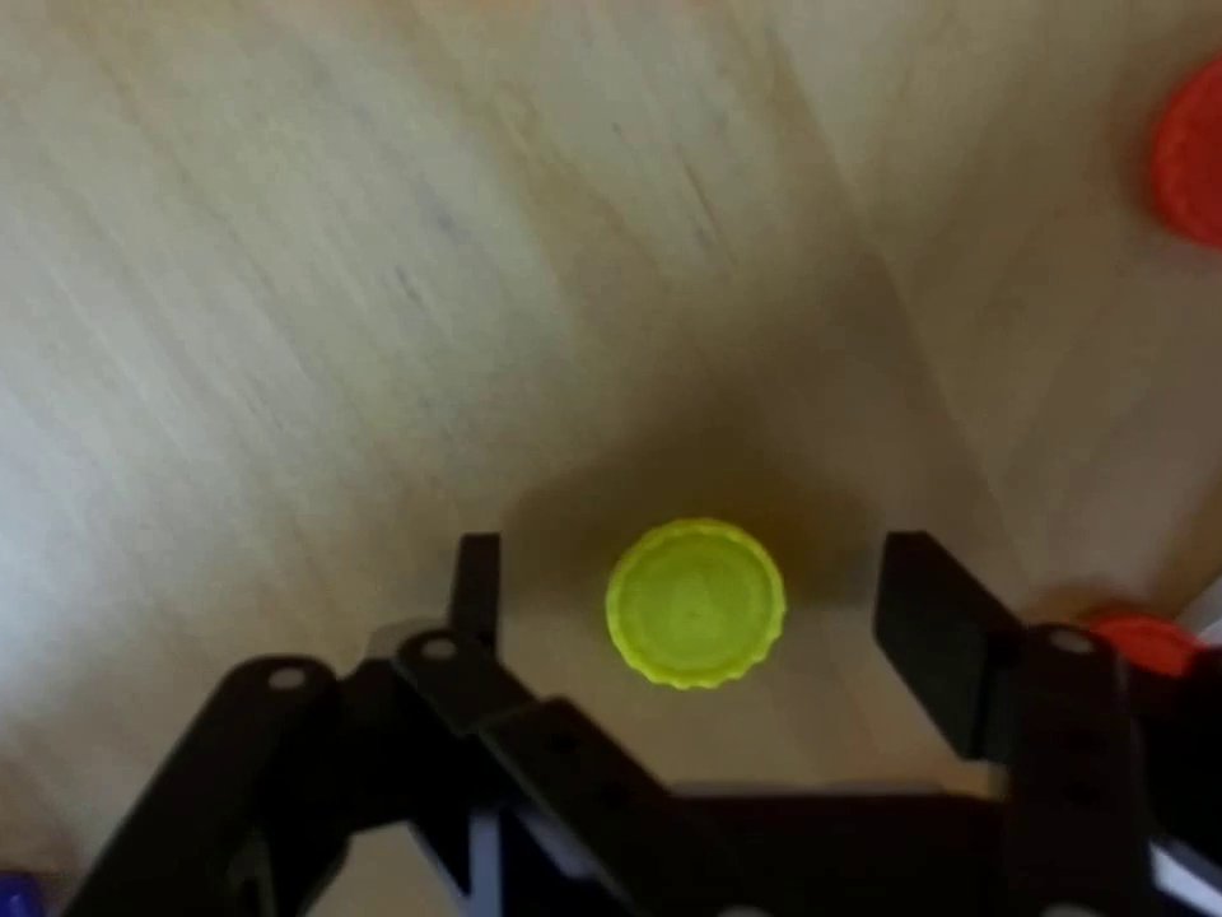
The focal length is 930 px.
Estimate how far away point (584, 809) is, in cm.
8.5
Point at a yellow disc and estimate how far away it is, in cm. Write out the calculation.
Pixel: (698, 587)
Opposite edges: (606, 604), (786, 604)
Apparent span = 786 − 606 = 180 px
Real span ≈ 3.1 cm
Depth = focal length × real span ÷ apparent span = 930 × 3.1 ÷ 180 = 16.0 cm
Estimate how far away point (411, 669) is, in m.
0.117
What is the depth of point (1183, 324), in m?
0.158
